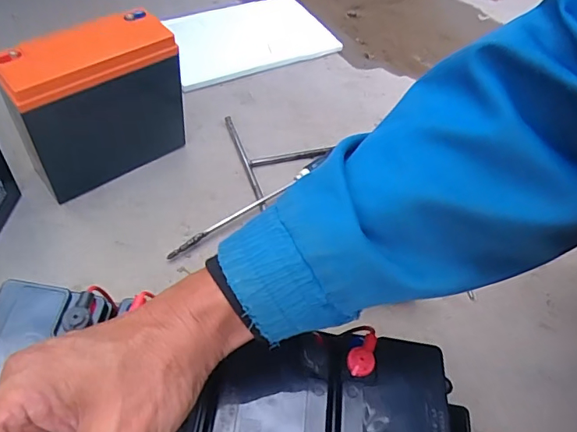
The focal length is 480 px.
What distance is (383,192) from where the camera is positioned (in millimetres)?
262

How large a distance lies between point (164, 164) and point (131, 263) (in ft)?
0.53

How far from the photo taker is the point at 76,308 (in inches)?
12.34

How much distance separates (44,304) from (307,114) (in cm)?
51.5

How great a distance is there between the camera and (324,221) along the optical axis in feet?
0.85

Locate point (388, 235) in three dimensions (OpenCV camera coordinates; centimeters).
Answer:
(5.4, 1.1, 26.5)

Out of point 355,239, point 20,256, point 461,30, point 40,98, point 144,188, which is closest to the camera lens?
point 355,239

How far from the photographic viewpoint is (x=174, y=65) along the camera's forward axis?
1.816ft

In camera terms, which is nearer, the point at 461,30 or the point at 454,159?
the point at 454,159

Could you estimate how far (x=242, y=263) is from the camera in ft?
0.83

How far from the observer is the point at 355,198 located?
0.26 meters

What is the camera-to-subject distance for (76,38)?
476mm

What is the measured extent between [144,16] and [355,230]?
415 mm

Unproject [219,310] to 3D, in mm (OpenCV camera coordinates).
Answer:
(-36, 49, 250)

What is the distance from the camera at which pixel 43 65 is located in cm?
46.6

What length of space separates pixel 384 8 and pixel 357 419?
91.0cm

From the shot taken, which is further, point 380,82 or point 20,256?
point 380,82

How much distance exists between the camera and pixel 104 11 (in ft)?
3.60

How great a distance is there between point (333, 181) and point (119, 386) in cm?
15.2

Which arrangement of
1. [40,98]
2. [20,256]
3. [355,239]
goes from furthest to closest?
1. [20,256]
2. [40,98]
3. [355,239]

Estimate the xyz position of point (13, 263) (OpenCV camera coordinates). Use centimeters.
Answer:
(-30.2, 5.3, 52.1)

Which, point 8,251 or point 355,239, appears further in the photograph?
point 8,251

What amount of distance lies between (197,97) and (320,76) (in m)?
0.22
